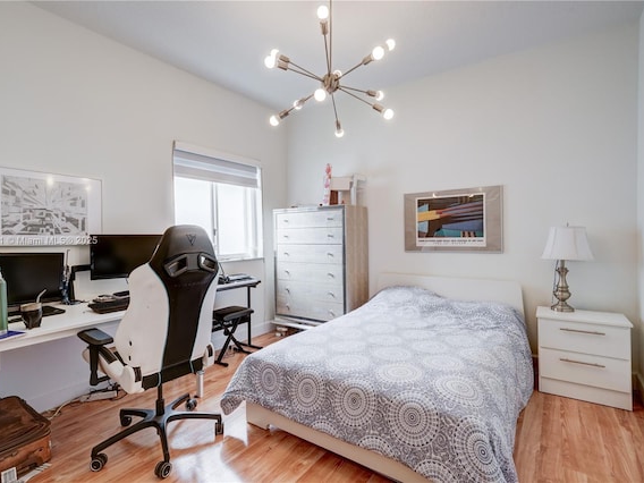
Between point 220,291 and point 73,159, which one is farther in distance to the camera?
point 220,291

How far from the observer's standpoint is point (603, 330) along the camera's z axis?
7.99ft

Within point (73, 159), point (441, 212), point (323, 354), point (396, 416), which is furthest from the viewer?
point (441, 212)

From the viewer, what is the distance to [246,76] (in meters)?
3.40

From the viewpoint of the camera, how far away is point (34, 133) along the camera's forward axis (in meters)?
2.32

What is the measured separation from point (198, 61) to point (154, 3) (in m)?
0.79

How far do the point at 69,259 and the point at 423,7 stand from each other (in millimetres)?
3176

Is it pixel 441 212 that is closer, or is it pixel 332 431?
pixel 332 431

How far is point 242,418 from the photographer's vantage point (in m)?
2.27

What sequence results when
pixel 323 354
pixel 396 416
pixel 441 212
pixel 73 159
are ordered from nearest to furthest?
pixel 396 416 → pixel 323 354 → pixel 73 159 → pixel 441 212

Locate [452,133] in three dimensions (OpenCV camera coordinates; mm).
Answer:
(1302, -1078, 3374)

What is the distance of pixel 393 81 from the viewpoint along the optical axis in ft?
11.8

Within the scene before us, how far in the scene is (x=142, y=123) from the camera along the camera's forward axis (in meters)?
2.97

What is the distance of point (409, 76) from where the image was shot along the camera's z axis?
3.49 m

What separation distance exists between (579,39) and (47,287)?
447 centimetres

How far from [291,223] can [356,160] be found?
1073mm

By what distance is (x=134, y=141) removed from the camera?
2.91 metres

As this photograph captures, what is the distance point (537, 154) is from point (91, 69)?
12.4ft

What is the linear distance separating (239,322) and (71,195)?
6.09 ft

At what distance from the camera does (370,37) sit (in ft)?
9.00

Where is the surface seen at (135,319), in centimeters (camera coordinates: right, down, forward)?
(-95, 40, 169)

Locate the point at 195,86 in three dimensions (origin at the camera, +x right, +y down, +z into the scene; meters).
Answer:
(-1.30, -1.58, 3.41)

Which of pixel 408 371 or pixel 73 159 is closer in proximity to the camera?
pixel 408 371
